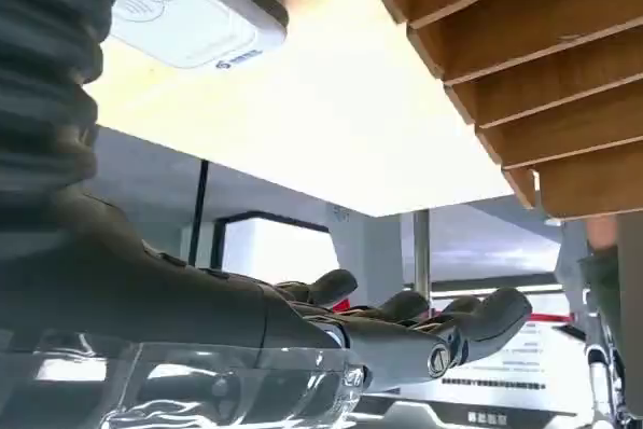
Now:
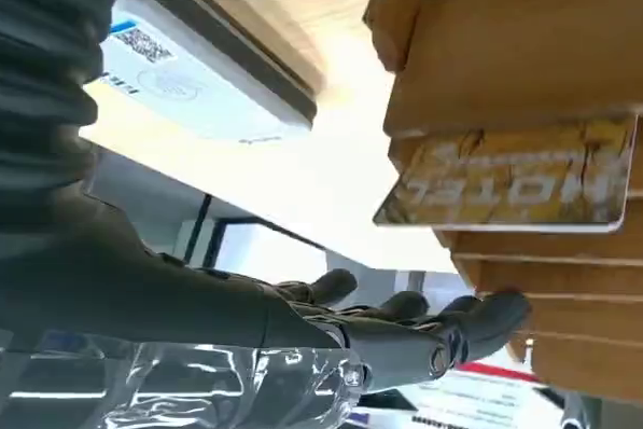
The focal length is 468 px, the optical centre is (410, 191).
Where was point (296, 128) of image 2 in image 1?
[271, 36]
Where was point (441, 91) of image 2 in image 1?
out of view
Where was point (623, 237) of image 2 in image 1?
[605, 5]
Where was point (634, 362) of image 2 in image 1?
[639, 171]
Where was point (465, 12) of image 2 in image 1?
out of view
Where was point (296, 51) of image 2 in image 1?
out of view
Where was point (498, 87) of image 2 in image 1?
out of view
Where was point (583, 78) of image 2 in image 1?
out of view
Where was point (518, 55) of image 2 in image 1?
out of view
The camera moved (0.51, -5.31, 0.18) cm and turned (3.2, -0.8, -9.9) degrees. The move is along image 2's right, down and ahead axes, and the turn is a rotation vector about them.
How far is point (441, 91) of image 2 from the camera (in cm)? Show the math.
Same point in image 1: out of view, so can't triangulate
Depth by eye: about 13.4 cm
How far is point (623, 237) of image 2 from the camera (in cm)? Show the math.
Same point in image 1: (605, 5)
Lens distortion: small
Without the rotation = (605, 5) rotated by (-3.2, 0.8, 9.9) degrees = (636, 70)
Parallax in y = 70 - 237 = -167 px
Pixels from centre = 70 - 191 = -121 px
Depth = (focal length * move down - pixels from centre * move ahead) / parallax = (468 * (-5.31) - (-121) * 0.18) / (-167) = (-2485.08 - (-21.78)) / (-167) = -2463.3 / (-167) = 14.8 cm
